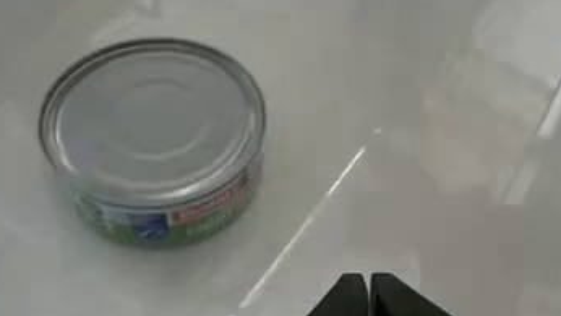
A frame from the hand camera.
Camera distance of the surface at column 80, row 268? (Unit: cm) Maybe 20 centimetres.
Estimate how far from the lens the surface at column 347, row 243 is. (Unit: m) It's roughly 0.22 metres from the lens.
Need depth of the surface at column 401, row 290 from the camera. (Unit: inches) Around 4 inches.
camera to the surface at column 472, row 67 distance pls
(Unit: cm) Estimated at 29 centimetres.
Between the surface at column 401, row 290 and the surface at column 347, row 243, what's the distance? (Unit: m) roughly 0.12 metres
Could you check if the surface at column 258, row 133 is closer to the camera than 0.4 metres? Yes.
